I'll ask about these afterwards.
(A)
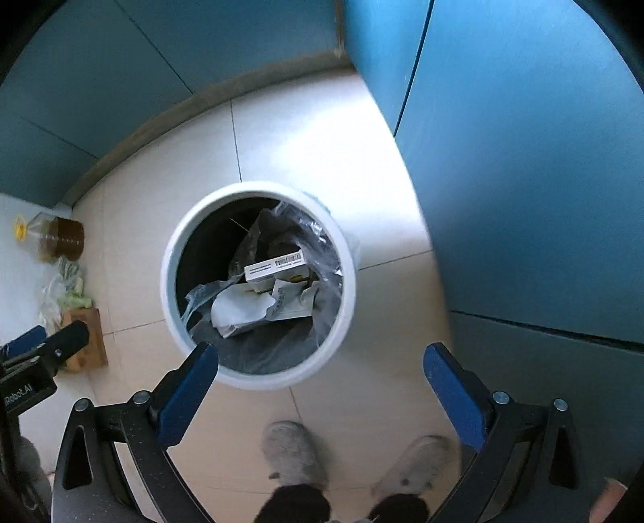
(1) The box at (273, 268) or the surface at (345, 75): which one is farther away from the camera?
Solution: the surface at (345, 75)
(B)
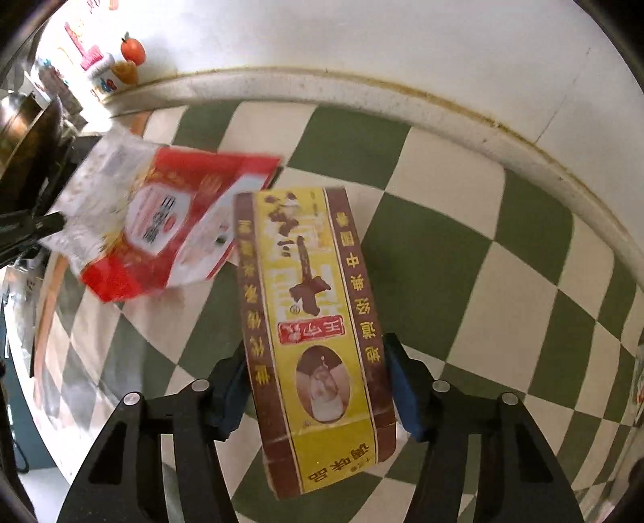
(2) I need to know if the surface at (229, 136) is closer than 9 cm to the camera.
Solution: no
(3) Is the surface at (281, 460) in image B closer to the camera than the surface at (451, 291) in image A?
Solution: yes
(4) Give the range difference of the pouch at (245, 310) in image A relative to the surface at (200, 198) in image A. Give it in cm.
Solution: -21.4 cm
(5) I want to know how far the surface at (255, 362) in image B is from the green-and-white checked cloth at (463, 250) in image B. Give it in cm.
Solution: 13.0 cm
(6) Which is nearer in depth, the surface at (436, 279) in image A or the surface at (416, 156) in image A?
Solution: the surface at (416, 156) in image A
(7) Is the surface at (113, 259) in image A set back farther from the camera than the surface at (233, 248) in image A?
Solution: yes
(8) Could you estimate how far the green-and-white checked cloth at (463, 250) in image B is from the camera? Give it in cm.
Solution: 13.4 cm
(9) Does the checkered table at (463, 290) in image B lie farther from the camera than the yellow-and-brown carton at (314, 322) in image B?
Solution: yes
